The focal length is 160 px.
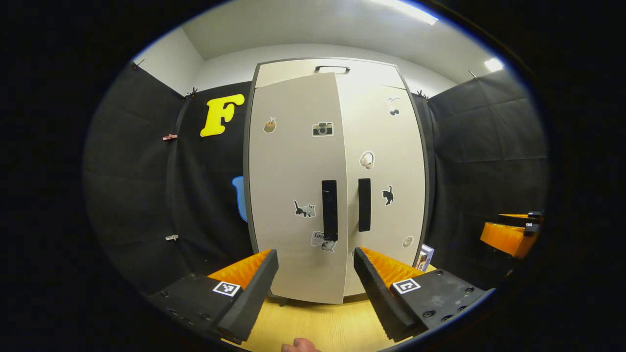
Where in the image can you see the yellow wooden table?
[313,327]

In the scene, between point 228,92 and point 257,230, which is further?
point 228,92

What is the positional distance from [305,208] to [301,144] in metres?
0.159

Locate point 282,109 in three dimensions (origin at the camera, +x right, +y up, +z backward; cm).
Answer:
(-7.3, 19.5, -35.3)

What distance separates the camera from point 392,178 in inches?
14.39

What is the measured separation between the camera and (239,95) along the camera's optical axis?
0.783 metres

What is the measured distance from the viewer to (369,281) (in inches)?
3.48

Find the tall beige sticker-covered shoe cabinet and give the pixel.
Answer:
(337,186)

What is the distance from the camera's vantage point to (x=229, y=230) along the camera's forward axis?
0.778m

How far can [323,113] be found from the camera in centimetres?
32.2

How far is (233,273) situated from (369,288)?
4.08 inches

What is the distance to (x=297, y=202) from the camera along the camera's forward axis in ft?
1.124

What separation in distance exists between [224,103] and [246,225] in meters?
0.858

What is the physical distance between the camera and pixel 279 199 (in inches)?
14.02

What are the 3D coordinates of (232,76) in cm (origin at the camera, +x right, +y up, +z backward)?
(-57.1, 83.0, -78.3)

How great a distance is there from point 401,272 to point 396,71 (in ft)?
2.253

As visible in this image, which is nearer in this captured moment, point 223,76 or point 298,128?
point 298,128

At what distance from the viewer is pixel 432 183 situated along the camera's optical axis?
829mm

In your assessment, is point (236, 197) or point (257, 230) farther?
point (236, 197)
